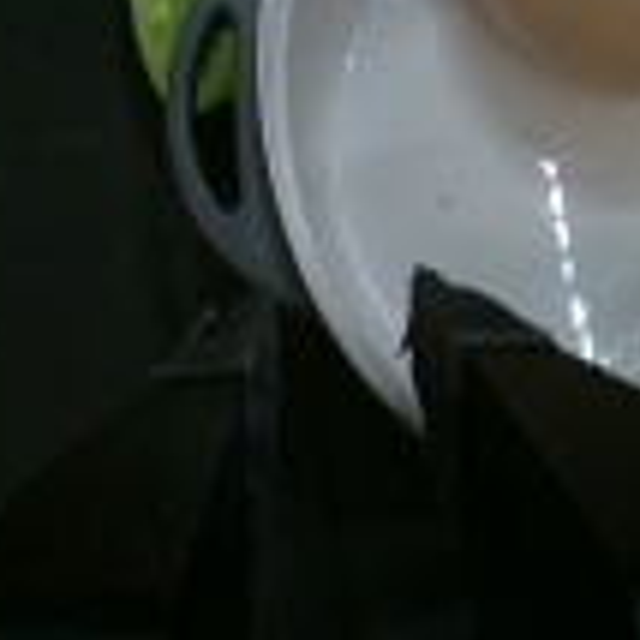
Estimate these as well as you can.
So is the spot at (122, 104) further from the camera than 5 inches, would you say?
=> Yes
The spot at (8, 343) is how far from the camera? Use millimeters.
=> Looks like 220 millimeters.
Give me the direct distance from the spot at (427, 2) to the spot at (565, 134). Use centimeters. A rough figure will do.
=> 3 centimeters or so.
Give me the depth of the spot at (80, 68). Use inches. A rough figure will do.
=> About 9 inches.
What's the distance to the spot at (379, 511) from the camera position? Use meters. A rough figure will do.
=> It's roughly 0.21 meters from the lens.
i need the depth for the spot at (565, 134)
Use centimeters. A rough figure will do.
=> The camera is 19 centimeters from the spot at (565, 134).
